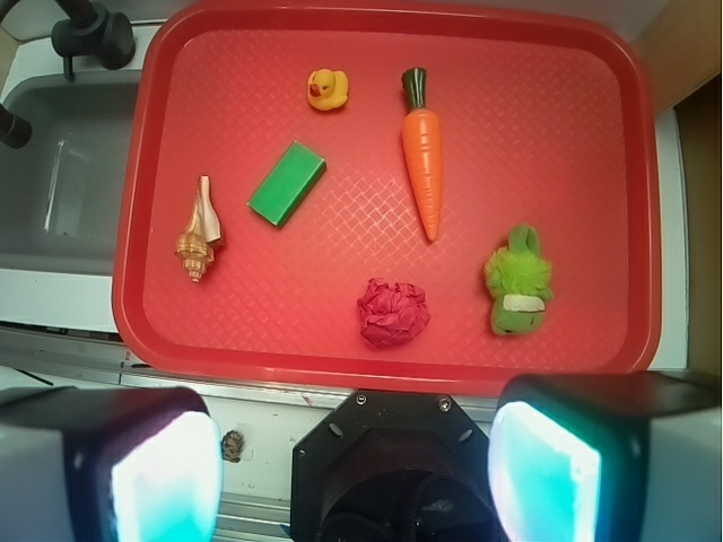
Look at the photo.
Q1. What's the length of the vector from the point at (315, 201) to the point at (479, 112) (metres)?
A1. Just about 0.151 metres.

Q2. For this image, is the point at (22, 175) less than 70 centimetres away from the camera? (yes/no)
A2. Yes.

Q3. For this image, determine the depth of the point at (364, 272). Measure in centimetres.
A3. 28.6 centimetres.

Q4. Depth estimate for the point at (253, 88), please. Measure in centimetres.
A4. Somewhere near 30.4 centimetres.

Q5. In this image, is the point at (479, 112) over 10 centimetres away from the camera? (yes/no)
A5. Yes.

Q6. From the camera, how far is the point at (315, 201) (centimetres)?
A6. Depth: 29.3 centimetres.

